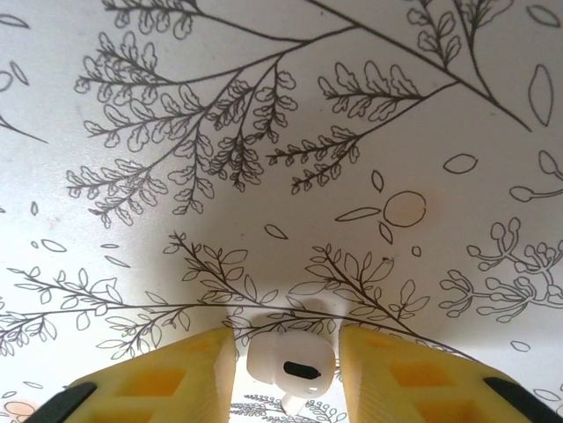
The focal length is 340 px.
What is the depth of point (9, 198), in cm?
7.1
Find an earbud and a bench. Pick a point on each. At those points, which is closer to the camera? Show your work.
Earbud: at (290, 365), depth ≈ 8.5 cm
Bench: at (265, 132), depth ≈ 6.4 cm
Comparison: 6.4 < 8.5
Closer to the camera: bench
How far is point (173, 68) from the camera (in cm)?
5.9
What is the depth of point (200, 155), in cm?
6.6
